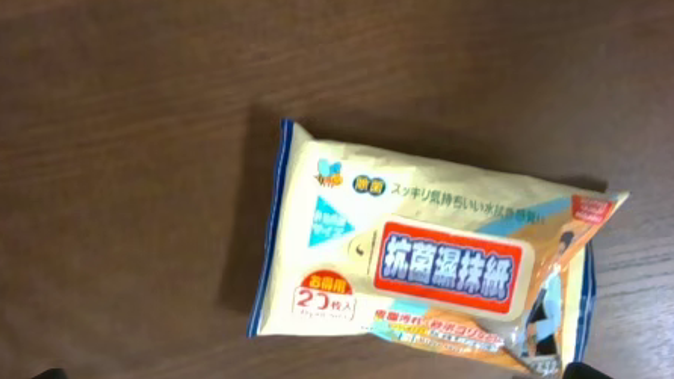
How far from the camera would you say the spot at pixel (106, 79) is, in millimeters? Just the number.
310

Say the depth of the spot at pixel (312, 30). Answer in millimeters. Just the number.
317

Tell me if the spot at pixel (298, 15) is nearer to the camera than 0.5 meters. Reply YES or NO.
YES

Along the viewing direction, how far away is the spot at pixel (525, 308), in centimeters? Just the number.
29.9

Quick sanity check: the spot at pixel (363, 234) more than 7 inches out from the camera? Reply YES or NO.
YES

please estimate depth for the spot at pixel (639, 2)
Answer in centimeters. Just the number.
32.9

